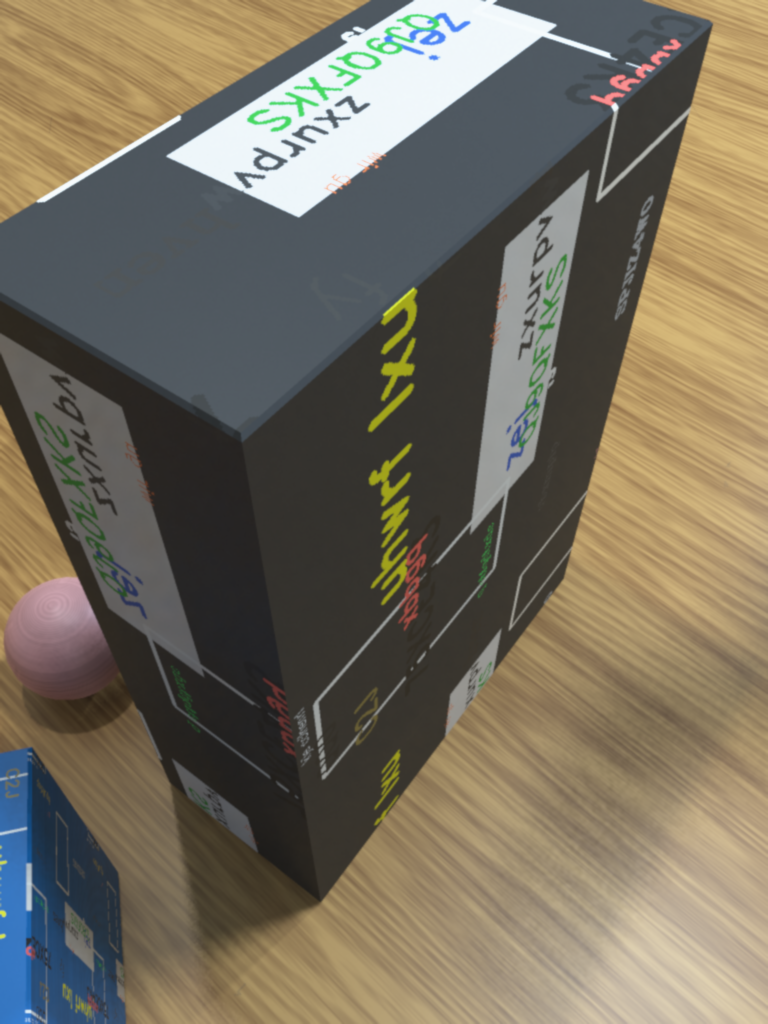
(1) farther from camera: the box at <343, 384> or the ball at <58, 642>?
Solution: The ball is deeper.
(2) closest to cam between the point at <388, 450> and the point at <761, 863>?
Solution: It looks like the point at <388, 450> is nearer.
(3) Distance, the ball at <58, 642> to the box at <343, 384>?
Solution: That's roughly 8 inches.
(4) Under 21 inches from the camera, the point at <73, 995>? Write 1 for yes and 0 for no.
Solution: 1
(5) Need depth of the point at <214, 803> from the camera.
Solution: 12 inches, roughly.
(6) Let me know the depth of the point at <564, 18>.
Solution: Around 8 inches.
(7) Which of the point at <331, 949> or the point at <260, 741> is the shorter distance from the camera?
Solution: The point at <260, 741>.
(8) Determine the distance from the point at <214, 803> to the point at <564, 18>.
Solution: Roughly 9 inches in a straight line.
